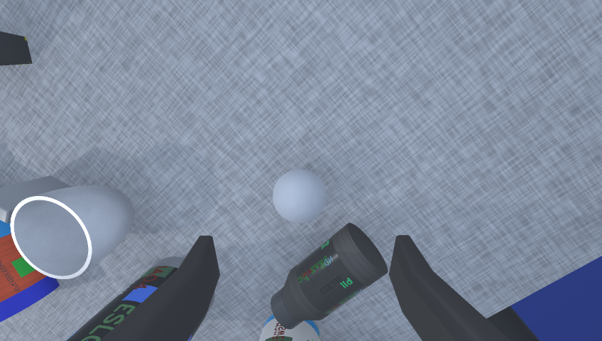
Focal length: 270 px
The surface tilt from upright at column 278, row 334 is 0 deg.
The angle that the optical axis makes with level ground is 74 deg.
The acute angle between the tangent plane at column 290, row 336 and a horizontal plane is 90 deg.
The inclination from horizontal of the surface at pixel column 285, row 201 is 22 deg.
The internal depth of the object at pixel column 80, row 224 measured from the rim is 2.1 in.
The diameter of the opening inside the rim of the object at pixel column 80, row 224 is 2.3 in.
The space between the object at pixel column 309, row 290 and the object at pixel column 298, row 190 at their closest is 0.8 in.
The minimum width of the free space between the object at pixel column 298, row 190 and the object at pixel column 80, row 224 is 5.0 in.
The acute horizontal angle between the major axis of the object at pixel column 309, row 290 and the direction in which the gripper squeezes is 44 deg.
